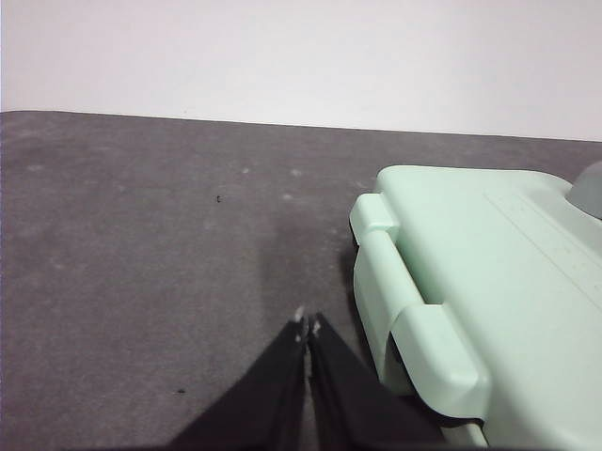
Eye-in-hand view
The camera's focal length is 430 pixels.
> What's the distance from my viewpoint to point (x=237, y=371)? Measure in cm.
26.4
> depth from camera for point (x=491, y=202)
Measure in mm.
304
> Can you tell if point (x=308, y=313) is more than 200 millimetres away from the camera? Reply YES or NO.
YES
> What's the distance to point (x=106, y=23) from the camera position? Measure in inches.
23.7
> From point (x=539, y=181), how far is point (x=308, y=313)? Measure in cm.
21.5
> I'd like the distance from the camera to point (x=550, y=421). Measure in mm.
152
